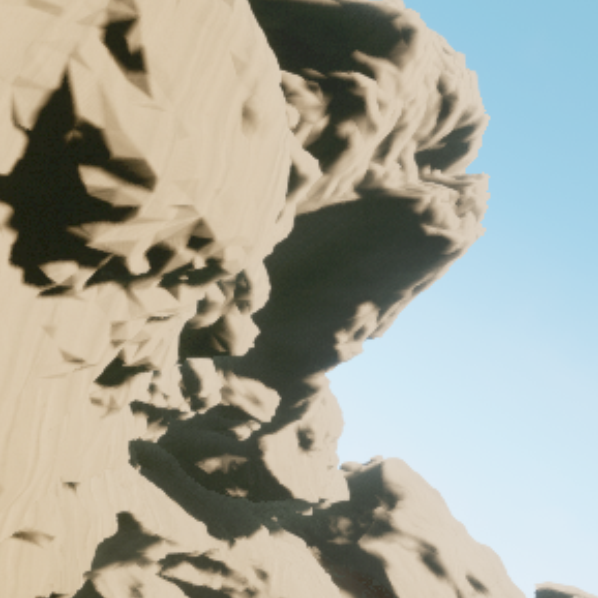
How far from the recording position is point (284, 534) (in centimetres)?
7989

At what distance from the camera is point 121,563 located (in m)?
41.9

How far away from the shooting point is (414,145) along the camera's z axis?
4647 cm

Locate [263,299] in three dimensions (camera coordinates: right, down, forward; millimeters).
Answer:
(-1644, -82, 31831)

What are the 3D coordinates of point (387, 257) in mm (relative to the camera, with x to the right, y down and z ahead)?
(6567, -3148, 48182)

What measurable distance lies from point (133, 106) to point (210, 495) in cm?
5047

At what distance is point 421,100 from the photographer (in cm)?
4296

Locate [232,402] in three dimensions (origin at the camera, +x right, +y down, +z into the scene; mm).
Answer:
(-4648, 7244, 47520)

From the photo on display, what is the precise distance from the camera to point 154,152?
16285mm

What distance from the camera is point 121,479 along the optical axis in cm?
3826

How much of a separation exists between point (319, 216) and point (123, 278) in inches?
1023

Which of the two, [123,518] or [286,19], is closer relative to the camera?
[286,19]

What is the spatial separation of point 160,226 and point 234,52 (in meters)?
6.51

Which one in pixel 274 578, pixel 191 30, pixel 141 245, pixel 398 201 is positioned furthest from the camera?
pixel 274 578

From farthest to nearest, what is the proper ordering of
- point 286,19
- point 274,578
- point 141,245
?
point 274,578, point 286,19, point 141,245

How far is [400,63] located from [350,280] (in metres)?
15.8

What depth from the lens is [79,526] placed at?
74.1 feet

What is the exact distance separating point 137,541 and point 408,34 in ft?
115

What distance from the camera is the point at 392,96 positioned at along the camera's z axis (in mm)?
39712

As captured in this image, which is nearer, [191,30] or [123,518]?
[191,30]

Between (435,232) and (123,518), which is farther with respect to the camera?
(435,232)

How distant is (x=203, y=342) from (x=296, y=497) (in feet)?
94.8

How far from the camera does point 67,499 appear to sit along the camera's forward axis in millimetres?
22383
